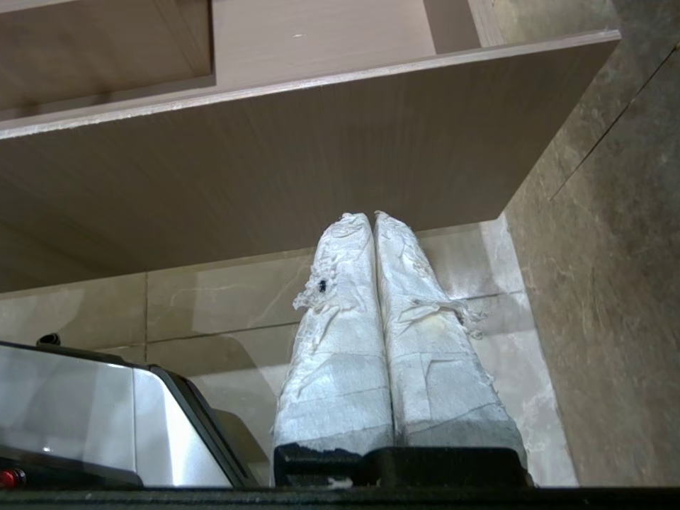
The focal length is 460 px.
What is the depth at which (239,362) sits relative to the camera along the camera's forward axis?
640 mm

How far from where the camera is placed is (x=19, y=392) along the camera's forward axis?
0.42m

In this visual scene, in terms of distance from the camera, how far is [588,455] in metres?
0.58

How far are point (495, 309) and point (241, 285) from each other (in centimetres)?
36.4

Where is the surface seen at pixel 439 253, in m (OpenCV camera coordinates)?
(0.145, -0.003, 0.676)

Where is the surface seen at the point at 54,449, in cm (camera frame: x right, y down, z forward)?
(-25.2, 17.2, 40.2)

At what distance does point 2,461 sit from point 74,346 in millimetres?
291

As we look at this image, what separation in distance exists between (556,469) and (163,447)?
0.48 m

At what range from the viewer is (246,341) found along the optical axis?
0.65m

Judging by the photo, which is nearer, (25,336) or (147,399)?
(147,399)

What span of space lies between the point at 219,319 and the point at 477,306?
0.37 metres

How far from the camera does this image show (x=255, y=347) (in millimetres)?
645

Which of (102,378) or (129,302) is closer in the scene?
(102,378)

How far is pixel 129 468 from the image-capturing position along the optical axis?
1.304ft

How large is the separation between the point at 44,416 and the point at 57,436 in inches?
0.93

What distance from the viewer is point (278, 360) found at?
2.090 ft

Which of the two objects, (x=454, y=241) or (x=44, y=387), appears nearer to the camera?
(x=44, y=387)

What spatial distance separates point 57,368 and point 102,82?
29.4 centimetres

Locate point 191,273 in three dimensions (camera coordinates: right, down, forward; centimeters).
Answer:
(-22.4, 2.7, 69.2)

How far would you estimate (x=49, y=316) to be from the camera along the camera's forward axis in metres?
0.69

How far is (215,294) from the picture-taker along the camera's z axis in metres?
0.67
